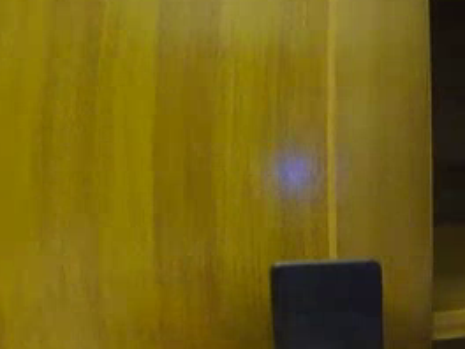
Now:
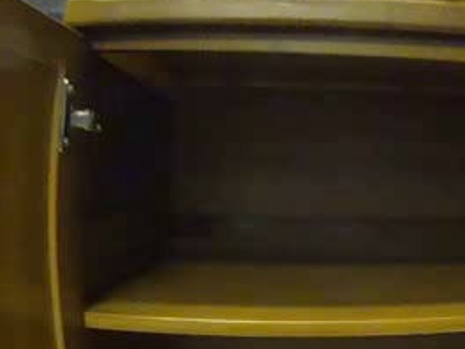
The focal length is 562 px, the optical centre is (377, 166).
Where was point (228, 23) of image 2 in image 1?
out of view
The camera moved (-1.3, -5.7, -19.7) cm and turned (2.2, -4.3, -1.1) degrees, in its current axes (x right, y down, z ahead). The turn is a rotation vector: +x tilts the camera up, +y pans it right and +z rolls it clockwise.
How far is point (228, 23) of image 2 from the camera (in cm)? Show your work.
In image 1: out of view, so can't triangulate
Estimated depth ~ 36.2 cm
